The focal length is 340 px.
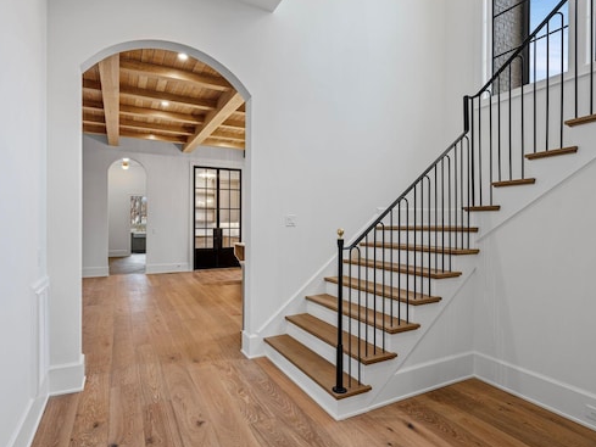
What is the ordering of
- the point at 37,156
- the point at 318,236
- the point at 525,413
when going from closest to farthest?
1. the point at 37,156
2. the point at 525,413
3. the point at 318,236

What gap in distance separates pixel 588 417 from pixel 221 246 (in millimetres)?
7239

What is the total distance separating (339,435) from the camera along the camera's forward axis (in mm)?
2019

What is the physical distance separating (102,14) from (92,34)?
190mm

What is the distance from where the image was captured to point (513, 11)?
13.7 ft

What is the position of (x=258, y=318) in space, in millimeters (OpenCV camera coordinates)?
(-366, 868, 3104)

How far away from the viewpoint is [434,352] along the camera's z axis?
2.71 meters

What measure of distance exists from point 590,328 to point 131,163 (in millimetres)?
11868

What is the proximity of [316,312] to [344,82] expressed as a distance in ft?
7.73

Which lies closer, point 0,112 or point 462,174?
point 0,112

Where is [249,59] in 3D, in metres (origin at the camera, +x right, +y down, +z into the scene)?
(-0.45, -1.49, 3.09)

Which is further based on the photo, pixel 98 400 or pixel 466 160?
pixel 466 160

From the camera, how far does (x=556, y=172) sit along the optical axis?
2.57m

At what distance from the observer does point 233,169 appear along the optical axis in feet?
28.5

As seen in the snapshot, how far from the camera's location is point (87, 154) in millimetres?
7186

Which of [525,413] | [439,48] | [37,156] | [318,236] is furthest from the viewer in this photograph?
[439,48]

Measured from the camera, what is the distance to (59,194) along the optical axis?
2.29 meters

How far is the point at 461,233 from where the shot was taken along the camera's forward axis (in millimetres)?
3055

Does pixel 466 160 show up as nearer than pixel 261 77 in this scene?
No

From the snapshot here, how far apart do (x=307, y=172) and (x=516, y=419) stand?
243cm

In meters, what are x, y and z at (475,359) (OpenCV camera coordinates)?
(1.45, 1.12, 2.95)

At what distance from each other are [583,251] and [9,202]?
3.39 m

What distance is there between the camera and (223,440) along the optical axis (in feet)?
6.25
